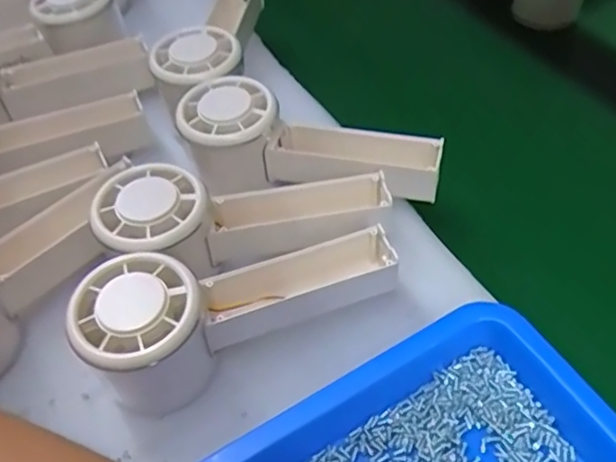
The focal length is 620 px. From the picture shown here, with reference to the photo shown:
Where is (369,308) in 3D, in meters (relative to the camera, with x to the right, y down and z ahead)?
(0.032, 0.041, 0.324)

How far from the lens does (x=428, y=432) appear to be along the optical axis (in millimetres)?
282

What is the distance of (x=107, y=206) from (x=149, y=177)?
26mm

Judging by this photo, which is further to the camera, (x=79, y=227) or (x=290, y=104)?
(x=290, y=104)

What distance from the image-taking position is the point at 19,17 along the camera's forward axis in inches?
17.91

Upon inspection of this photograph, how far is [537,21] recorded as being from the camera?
0.501 meters

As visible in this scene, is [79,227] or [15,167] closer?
[79,227]

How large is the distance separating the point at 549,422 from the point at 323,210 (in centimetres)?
15.3

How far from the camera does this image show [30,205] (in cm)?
34.5

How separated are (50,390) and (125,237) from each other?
0.088 m

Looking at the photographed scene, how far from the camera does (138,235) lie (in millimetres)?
302

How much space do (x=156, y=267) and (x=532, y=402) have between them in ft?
0.603

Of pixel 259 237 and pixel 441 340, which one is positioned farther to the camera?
pixel 259 237

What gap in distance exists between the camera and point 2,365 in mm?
323

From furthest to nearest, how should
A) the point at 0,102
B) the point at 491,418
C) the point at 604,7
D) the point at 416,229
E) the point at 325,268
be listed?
the point at 604,7 > the point at 0,102 > the point at 416,229 > the point at 325,268 > the point at 491,418

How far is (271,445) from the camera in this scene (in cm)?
26.8

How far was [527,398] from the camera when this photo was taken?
0.937 feet

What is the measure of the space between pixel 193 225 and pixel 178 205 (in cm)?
1.2

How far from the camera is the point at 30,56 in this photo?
433 mm

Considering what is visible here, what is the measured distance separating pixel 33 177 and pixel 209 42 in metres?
0.133

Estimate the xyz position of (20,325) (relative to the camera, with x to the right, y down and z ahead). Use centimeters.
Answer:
(-15.0, 5.0, 33.2)

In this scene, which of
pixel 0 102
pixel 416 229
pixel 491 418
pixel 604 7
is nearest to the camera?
pixel 491 418

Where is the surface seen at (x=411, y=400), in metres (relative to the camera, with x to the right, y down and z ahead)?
(0.049, 0.080, 0.291)
